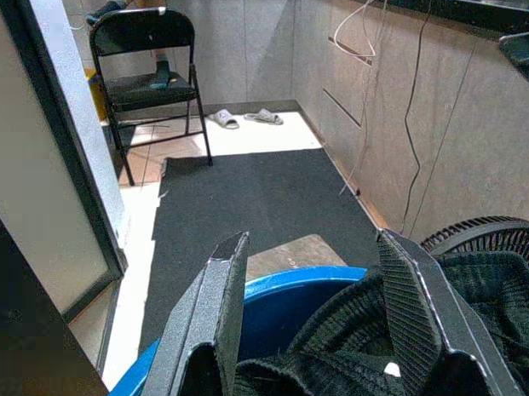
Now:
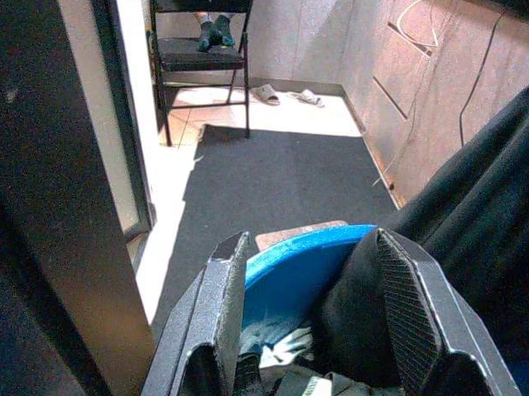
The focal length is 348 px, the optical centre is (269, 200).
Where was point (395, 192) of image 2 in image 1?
[362, 197]
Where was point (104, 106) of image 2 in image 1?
[53, 160]
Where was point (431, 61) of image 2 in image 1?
[372, 70]
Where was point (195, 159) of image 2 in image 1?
[160, 195]
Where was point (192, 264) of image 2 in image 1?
[169, 303]
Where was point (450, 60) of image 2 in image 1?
[389, 67]
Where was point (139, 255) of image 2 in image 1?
[113, 304]
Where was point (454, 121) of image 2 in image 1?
[402, 123]
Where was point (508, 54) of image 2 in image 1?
[437, 58]
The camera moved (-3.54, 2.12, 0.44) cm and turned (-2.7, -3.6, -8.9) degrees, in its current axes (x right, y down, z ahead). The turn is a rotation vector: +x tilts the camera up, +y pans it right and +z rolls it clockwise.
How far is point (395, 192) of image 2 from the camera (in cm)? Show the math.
Match in image 1: (362, 197)
Lens distortion: small
With the camera's turn undone = (362, 197) rotated by (2.7, 3.6, 8.9) degrees = (386, 197)
Disparity in x = 386 - 395 = -9 px, too small to triangulate
Depth ≈ 135.2 cm
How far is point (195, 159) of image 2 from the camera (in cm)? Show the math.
Match in image 1: (160, 195)
Lens distortion: small
With the camera's turn undone = (160, 195) rotated by (2.7, 3.6, 8.9) degrees = (187, 164)
Disparity in x = 187 - 195 = -8 px, too small to triangulate
Depth ≈ 143.7 cm
